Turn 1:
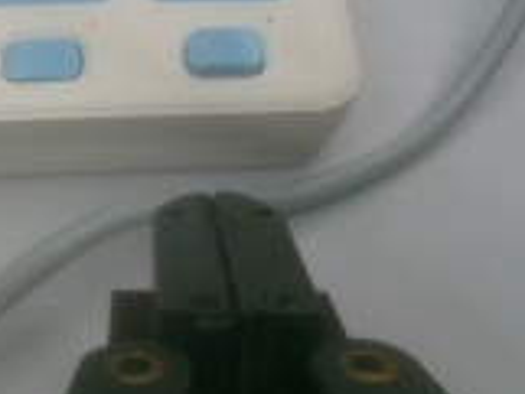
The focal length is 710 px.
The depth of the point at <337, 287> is 7.1 inches.
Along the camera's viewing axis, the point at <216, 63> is 6.4 inches out.
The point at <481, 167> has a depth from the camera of 8.0 inches.
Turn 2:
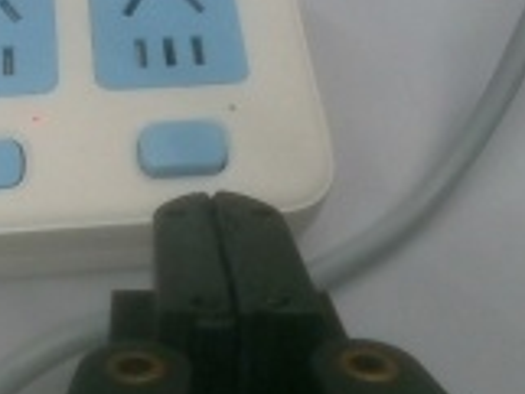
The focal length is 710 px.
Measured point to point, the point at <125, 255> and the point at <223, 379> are 3.2 inches apart.
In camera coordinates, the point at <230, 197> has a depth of 4.6 inches.
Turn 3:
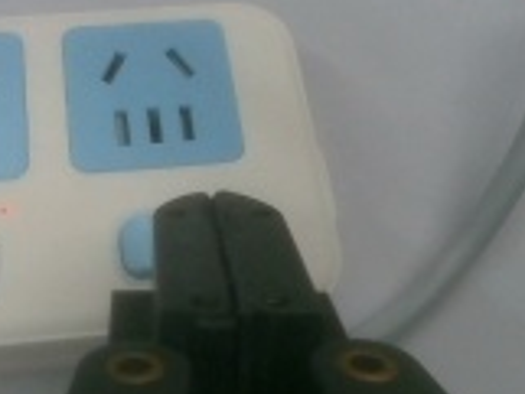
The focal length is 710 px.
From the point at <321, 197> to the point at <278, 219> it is 1.7 inches.
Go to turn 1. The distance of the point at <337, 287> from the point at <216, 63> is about 2.5 inches.
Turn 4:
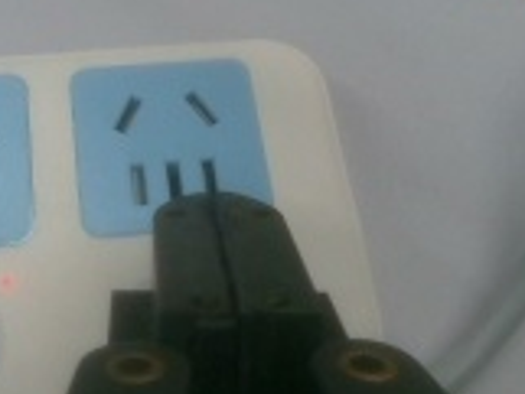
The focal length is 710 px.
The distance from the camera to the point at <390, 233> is 6.5 inches.
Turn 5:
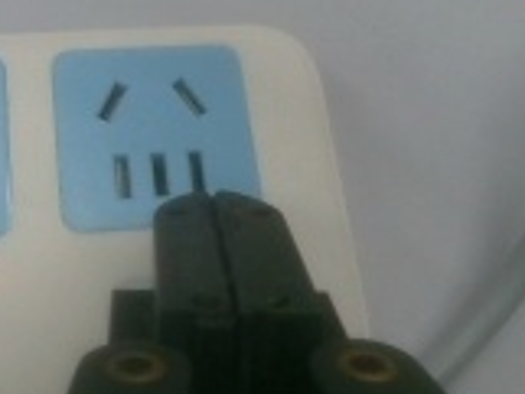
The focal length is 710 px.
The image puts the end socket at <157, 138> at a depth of 4.8 inches.
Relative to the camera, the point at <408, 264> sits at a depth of 6.3 inches.
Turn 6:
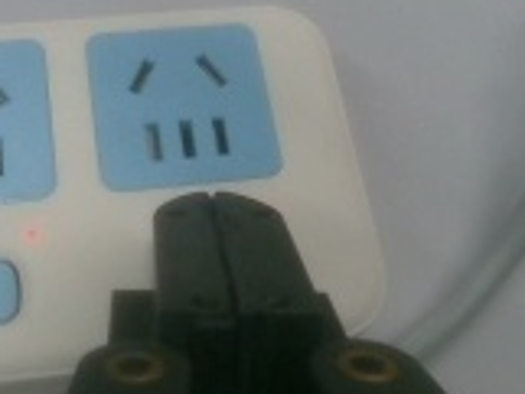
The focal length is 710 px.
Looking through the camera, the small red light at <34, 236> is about 4.8 inches away.
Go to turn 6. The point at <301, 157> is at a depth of 5.4 inches.
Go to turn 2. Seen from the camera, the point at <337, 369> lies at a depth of 2.9 inches.
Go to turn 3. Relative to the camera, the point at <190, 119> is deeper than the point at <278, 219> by 1.7 inches.
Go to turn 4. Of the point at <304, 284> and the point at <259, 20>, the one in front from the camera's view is the point at <304, 284>.
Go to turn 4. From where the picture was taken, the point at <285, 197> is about 5.1 inches away.
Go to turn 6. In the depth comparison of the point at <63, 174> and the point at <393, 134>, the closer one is the point at <63, 174>.
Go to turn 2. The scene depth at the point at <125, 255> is 6.1 inches.
